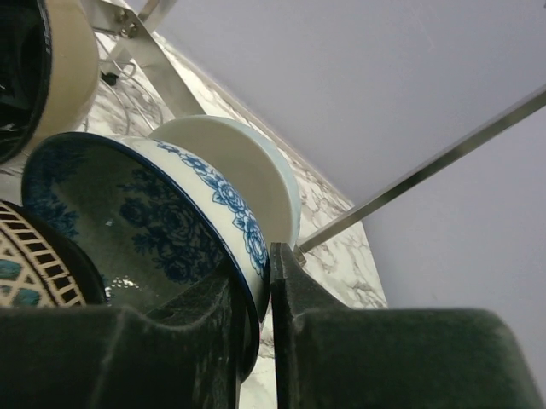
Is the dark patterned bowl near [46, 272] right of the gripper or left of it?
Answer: left
